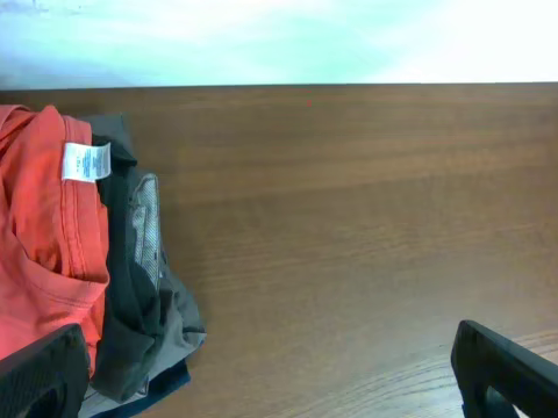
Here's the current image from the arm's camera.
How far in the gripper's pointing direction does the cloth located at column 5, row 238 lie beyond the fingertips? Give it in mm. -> 166 mm
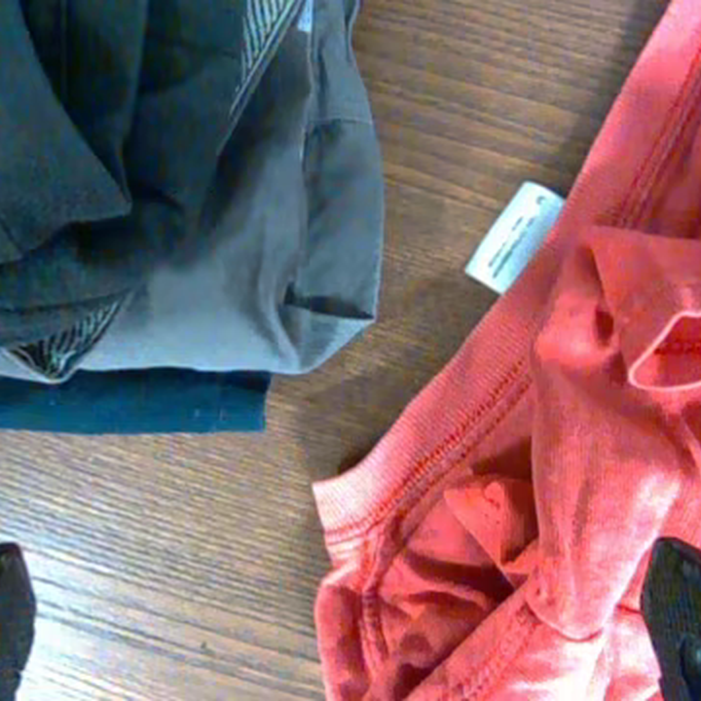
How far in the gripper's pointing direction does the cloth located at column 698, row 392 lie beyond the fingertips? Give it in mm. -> 60 mm
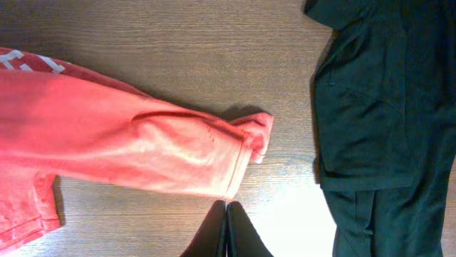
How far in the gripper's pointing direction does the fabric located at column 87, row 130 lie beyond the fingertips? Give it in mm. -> 170 mm
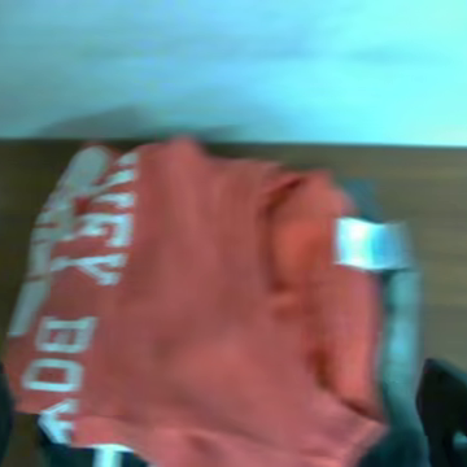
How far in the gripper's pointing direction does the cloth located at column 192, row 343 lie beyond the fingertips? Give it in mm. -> 121 mm
